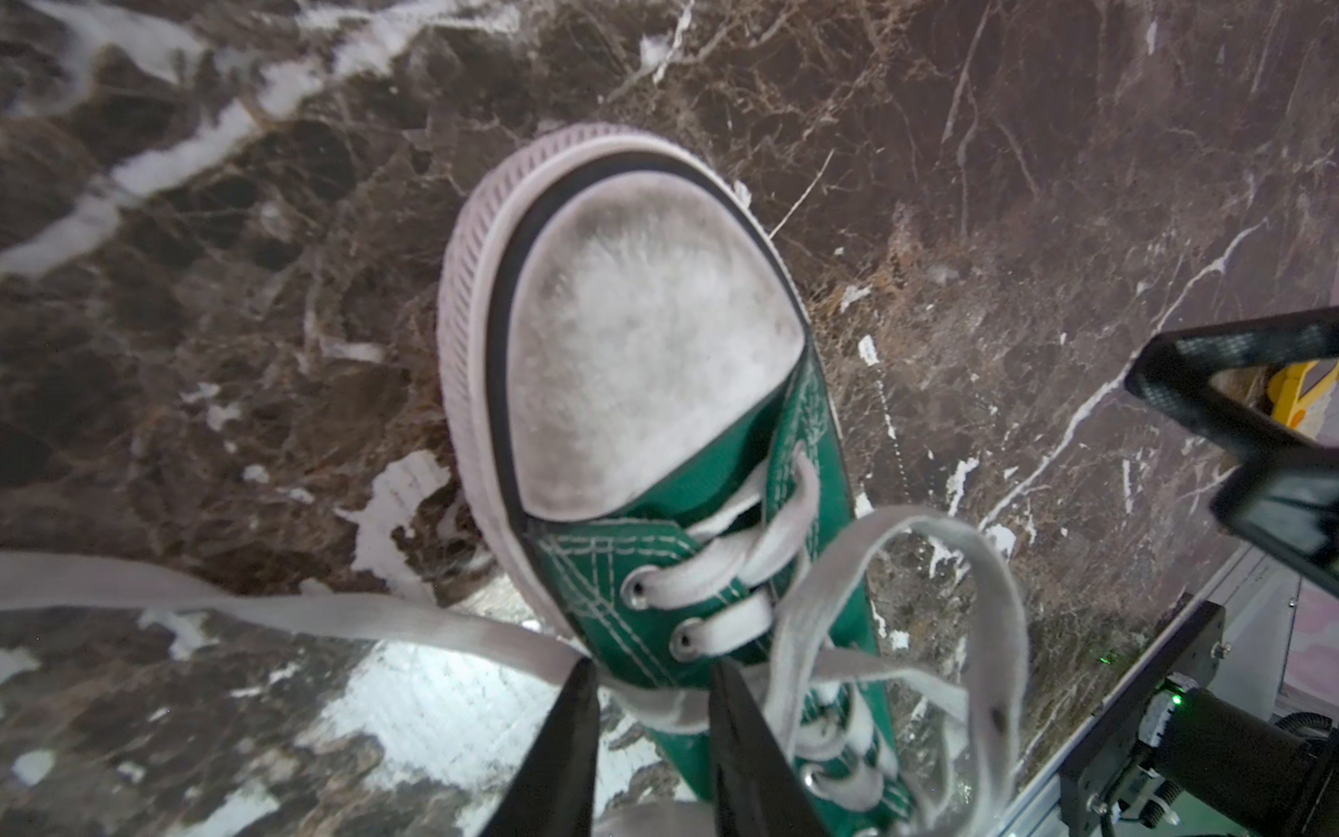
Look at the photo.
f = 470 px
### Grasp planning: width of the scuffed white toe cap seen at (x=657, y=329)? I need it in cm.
6 cm

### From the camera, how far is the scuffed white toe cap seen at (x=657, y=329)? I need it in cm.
8 cm

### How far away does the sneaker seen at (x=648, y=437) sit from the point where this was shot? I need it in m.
0.08 m

